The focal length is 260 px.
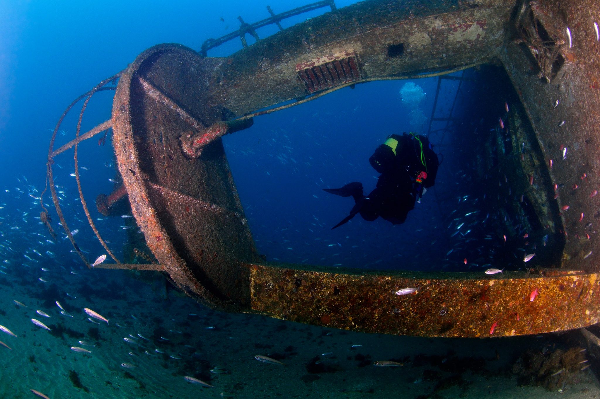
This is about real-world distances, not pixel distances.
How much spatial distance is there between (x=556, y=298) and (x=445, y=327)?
45.3 inches

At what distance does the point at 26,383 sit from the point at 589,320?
9.36 metres

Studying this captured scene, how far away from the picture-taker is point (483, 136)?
725cm

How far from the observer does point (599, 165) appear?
3264 mm

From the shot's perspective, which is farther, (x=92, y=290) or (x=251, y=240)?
(x=92, y=290)

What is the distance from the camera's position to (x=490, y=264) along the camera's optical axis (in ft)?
24.5

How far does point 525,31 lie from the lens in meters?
4.22

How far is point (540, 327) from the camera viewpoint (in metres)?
2.62

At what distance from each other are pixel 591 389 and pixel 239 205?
6086mm

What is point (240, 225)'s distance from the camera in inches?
175

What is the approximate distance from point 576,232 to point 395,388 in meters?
3.52

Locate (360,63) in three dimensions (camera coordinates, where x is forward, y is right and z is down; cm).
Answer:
(506, 116, -260)

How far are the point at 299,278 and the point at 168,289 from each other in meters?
4.17

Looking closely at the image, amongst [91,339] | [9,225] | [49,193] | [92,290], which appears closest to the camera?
[91,339]

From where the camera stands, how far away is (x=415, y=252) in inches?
659

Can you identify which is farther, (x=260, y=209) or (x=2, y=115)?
(x=2, y=115)

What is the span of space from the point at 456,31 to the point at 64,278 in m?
17.5

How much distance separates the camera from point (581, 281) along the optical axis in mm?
2691

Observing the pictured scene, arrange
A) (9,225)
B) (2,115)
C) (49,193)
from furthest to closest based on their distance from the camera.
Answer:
1. (2,115)
2. (49,193)
3. (9,225)

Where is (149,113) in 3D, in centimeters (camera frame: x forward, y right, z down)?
(359, -204, -117)

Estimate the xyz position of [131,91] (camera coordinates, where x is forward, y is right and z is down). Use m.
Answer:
(3.40, -2.17, -1.39)

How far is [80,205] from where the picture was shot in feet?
110

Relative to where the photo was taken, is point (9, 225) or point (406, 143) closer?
point (406, 143)
